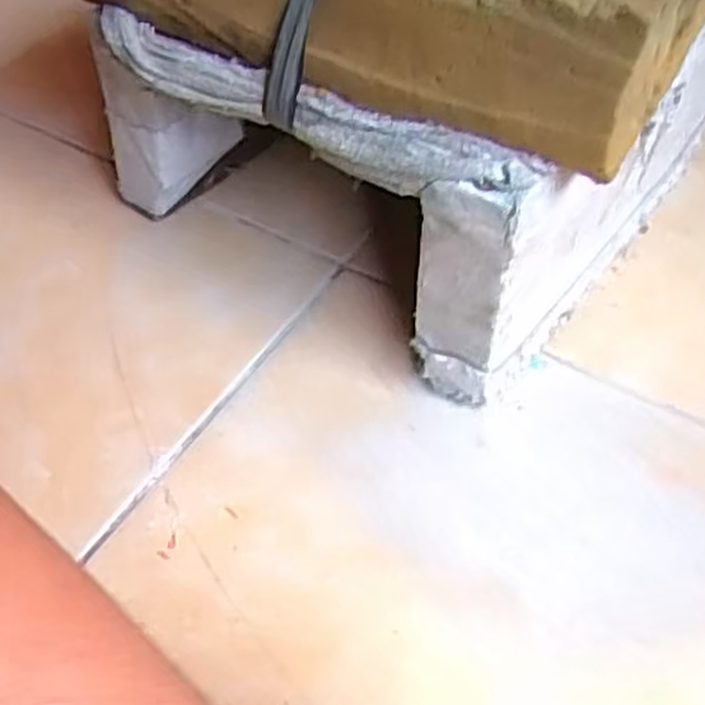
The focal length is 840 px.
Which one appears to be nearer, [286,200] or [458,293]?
[458,293]

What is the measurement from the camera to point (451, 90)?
15.63 inches

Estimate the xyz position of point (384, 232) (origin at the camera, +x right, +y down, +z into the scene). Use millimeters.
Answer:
(22, -84, 586)

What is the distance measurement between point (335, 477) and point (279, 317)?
13.4 cm

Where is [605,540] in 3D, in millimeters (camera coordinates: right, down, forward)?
(132, 98, 460)

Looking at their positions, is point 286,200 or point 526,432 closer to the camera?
point 526,432

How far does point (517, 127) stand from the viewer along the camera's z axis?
15.43 inches

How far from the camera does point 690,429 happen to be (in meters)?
0.509

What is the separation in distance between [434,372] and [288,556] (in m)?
0.136

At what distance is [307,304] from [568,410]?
179 millimetres

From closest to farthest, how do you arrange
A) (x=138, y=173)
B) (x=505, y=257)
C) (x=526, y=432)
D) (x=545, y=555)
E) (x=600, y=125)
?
(x=600, y=125) → (x=505, y=257) → (x=545, y=555) → (x=526, y=432) → (x=138, y=173)

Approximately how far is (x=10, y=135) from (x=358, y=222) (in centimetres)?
32.8

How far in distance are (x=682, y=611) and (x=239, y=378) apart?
26.9 centimetres

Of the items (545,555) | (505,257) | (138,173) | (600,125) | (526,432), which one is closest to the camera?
(600,125)

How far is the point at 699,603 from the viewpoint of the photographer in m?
0.439

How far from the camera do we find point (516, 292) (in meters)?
0.438

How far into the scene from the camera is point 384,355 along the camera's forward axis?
0.530m

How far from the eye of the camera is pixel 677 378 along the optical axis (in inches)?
20.73

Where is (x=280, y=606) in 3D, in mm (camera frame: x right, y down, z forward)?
(-36, 126, 421)

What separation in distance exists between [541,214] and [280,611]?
232mm

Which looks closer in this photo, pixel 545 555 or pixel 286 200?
pixel 545 555

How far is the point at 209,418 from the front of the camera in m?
0.491

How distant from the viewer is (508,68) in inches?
14.82
